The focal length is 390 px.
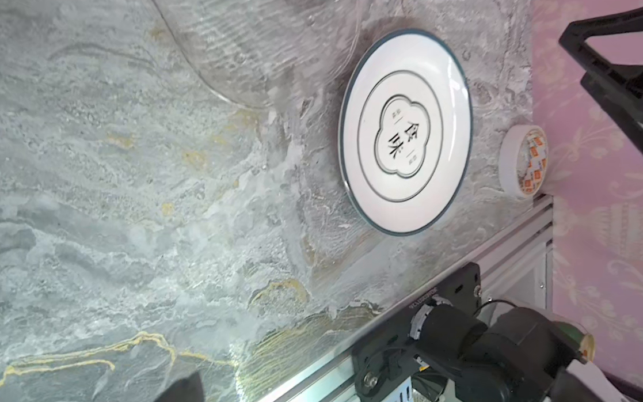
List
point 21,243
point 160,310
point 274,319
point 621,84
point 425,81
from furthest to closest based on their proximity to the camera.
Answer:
point 425,81
point 274,319
point 160,310
point 21,243
point 621,84

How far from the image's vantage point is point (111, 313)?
0.261 m

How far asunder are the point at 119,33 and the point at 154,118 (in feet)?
0.155

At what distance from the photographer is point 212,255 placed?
0.288 m

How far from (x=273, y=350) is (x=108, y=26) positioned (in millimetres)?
241

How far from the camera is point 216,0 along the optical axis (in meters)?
0.257

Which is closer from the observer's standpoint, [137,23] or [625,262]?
[137,23]

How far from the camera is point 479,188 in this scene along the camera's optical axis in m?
0.459

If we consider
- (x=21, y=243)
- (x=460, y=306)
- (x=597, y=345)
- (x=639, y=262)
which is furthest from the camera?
(x=597, y=345)

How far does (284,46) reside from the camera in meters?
0.288

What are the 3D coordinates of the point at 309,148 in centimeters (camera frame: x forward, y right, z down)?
(31.6, -0.7, -4.0)

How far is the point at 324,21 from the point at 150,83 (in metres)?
0.136

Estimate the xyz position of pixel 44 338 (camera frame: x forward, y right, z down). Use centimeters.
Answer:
(24.5, -15.0, 7.0)

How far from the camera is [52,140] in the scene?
22.8 centimetres

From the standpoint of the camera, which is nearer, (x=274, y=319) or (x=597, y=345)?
(x=274, y=319)

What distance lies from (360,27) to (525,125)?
0.289m

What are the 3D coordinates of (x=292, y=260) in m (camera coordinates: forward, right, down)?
(0.326, -0.021, 0.044)

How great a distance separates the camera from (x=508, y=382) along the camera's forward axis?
0.305 metres

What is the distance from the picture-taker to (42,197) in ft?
0.759

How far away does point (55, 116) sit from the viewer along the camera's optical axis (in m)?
0.227

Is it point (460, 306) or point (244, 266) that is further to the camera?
point (460, 306)

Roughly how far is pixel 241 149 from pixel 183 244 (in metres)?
0.070

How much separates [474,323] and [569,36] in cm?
26.7
